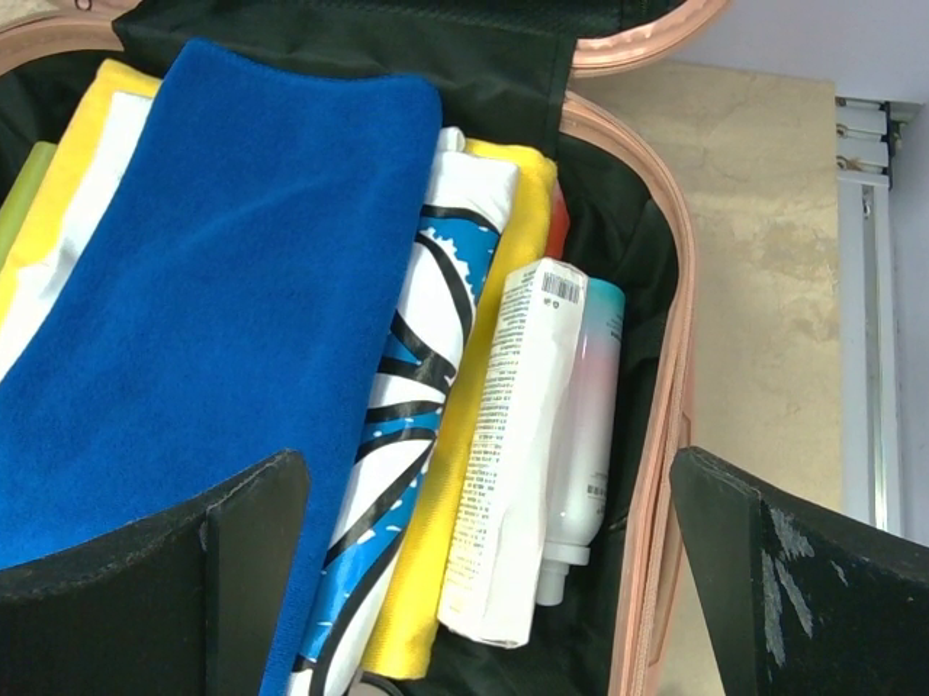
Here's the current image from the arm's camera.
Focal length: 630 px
To be in line with the bottle at [578, 470], the fingertips should slide 40mm right.
With the gripper as reference, the blue cloth at [193, 369] sits to the left.
Ignoring sideways offset, the blue cloth at [193, 369] is ahead of the fingertips along the tool axis by 113mm.
